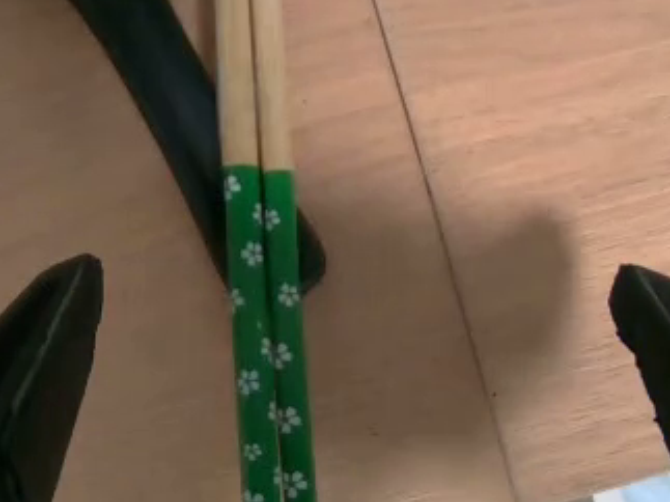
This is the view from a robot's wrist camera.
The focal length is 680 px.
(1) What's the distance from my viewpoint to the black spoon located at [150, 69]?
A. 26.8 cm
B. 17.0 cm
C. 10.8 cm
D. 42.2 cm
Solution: B
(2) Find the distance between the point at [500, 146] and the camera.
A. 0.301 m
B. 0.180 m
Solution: B
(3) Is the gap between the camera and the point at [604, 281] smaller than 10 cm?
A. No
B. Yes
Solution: A
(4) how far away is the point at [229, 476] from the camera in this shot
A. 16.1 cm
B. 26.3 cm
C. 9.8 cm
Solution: A
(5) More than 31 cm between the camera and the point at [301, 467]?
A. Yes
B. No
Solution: B
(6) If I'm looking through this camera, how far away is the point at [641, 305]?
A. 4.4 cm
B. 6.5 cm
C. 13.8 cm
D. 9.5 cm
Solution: C
